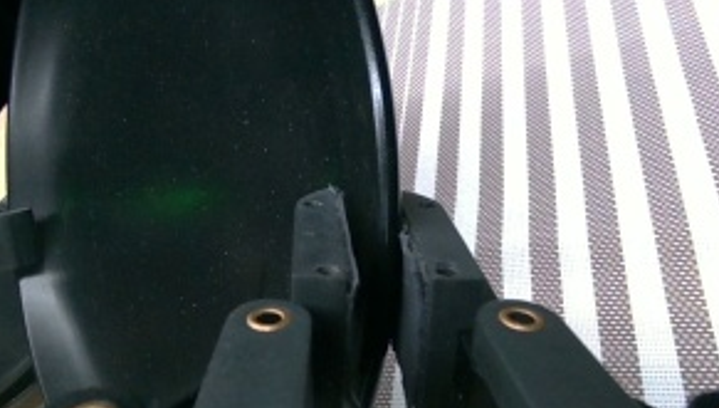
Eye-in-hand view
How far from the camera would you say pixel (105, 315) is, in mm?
~195 millimeters
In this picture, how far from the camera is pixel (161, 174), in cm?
~18.1 centimeters
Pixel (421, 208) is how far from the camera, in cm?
~9.9 centimeters
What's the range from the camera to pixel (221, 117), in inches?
~6.4 inches
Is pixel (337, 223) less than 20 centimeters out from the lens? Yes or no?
yes
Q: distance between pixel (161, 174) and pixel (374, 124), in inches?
~4.5 inches
